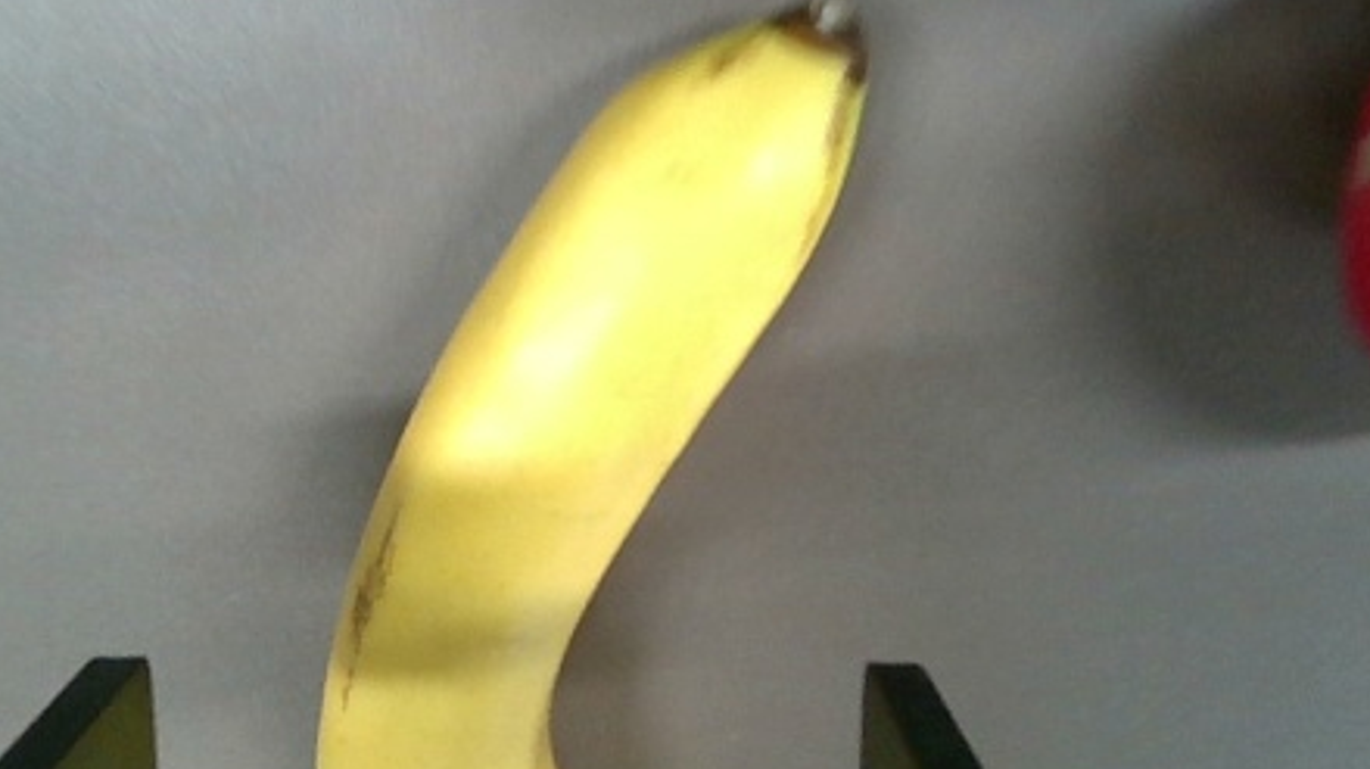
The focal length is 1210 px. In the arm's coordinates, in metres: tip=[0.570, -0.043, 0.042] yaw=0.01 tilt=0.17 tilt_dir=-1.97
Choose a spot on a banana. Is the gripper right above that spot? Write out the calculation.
Banana: pixel (546, 568)
Going straight down, the gripper lands at: (517, 679)
Offset right in the picture: about 0.005 m
Offset up in the picture: about 0.018 m
Picture right, in the arm's axes = (cos(yaw), sin(yaw)) = (cos(0.01), sin(0.01)) = (1.000, 0.010)
Picture up, in the arm's axes = (-sin(yaw), cos(yaw)) = (-0.010, 1.000)
Move = offset right * picture right + offset up * picture up = 0.005 * (1.000, 0.010) + 0.018 * (-0.010, 1.000) = (0.005, 0.018) m
Target = tip + move = (0.570, -0.043) + (0.005, 0.018) = (0.575, -0.025) m
Length of the move = sqrt(0.005^2 + 0.018^2) = 0.019 m
Lined up (within 0.02 m)? 0.019 < 0.02, so yes
